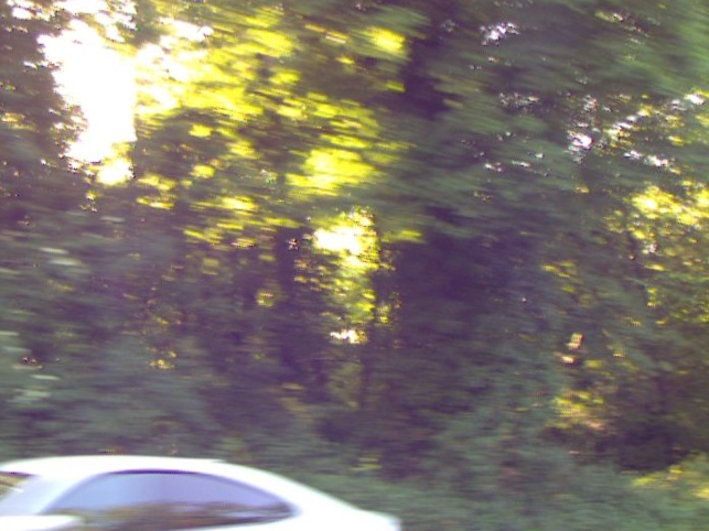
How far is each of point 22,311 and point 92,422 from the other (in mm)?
2339

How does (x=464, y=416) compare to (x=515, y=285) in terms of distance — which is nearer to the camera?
(x=464, y=416)

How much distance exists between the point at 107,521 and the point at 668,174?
44.0 ft

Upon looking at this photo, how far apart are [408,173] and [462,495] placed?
495cm

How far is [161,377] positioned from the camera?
1519 centimetres

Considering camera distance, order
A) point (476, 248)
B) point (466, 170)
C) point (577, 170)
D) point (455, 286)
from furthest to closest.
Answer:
point (455, 286) > point (476, 248) > point (577, 170) > point (466, 170)

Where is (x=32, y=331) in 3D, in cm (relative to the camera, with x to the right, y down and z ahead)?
(-478, 89, 1569)

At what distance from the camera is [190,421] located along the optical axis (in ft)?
52.1

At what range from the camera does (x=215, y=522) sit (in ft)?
20.5

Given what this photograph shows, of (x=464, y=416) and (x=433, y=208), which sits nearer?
(x=464, y=416)

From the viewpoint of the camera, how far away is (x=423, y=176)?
636 inches

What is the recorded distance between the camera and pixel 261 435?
57.2ft

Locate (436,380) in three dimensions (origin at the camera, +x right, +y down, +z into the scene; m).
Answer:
(1.34, 1.87, 18.54)

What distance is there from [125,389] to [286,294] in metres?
8.99

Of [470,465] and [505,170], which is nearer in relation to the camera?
[505,170]

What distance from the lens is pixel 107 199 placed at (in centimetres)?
1742

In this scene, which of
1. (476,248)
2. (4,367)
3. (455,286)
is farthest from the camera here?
(455,286)

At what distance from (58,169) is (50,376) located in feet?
12.4

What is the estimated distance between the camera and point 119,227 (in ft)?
65.3

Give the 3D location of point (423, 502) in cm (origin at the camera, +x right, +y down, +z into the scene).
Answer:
(103, 341, 1632)

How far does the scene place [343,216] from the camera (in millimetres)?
16236

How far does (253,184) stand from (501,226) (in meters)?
4.60

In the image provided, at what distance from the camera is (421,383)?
18.4 metres
